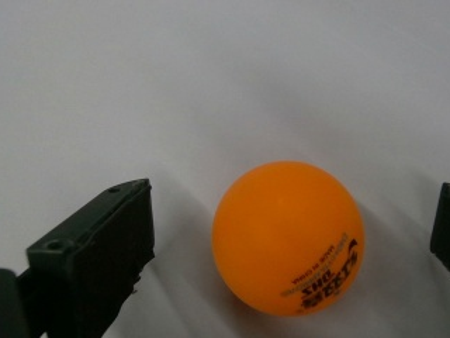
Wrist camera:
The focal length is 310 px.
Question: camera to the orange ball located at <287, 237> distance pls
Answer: approx. 0.067 meters

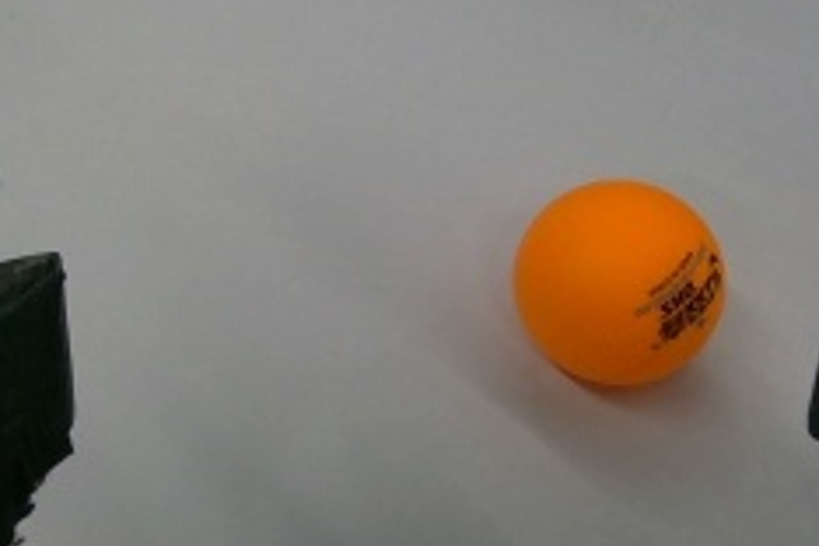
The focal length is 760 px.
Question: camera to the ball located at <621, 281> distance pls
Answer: approx. 0.133 meters

